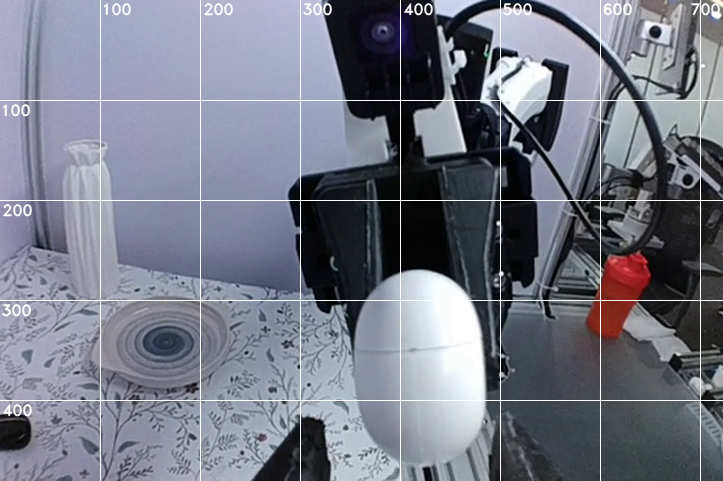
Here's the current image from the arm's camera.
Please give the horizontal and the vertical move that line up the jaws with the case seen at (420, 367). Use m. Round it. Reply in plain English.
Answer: The alignment correction needed for the case seen at (420, 367) in the gripper's own frame is 0.00 meters right and 0.03 meters up.
